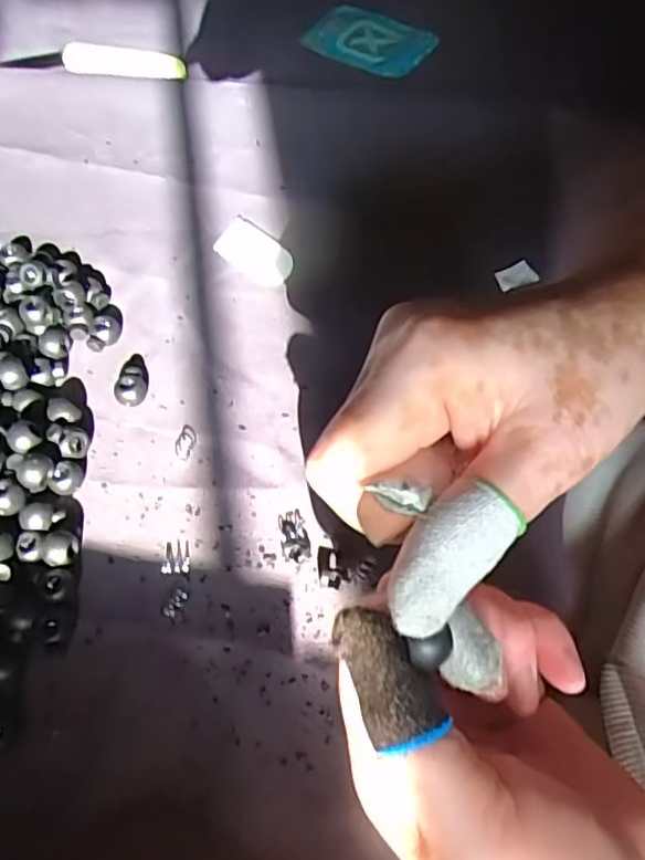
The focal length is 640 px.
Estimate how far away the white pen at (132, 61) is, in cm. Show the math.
Opposite edges: (61, 57), (186, 69)
Actual size across the line of sight ≈ 9.3 cm
Size in pixels = sqrt((186 - 61)^2 + (69 - 57)^2) = 126 px
Depth = focal length * actual size / size in pixels = 640 * 9.3 / 126 = 47.2 cm
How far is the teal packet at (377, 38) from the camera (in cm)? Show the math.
Opposite edges: (315, 22), (423, 61)
Actual size across the line of sight ≈ 8.7 cm
Size in pixels = sqrt((423 - 315)^2 + (61 - 22)^2) = 115 px
Depth = focal length * actual size / size in pixels = 640 * 8.7 / 115 = 48.4 cm
